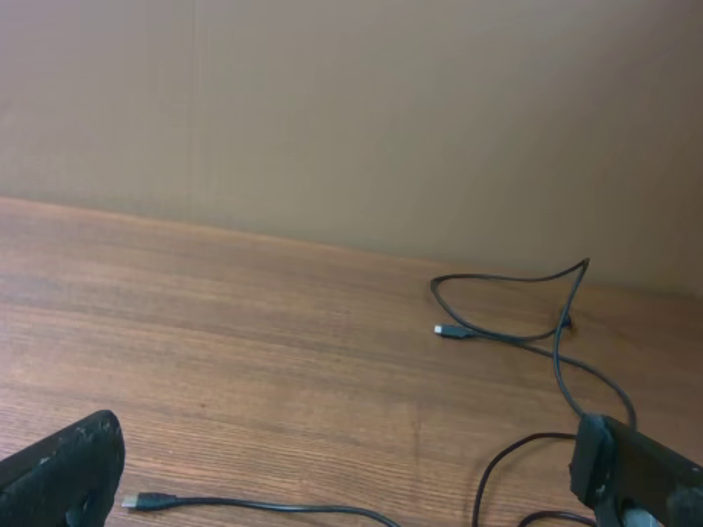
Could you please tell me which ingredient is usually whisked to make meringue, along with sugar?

Egg whites

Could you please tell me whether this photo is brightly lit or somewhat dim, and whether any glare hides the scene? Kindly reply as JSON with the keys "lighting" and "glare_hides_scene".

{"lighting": "somewhat dim", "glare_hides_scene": false}

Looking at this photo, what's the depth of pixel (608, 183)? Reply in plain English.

Roughly 59.1 cm from the viewpoint.

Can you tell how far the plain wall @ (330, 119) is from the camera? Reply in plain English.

Around 57.6 cm.

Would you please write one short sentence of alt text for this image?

Black cabling with metal-tipped connectors lies on a brown wood-grain surface in front of a plain wall, with dark gripper fingers at the lower edges.

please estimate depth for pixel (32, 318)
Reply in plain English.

About 40.5 cm.

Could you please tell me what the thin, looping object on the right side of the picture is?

A black cable

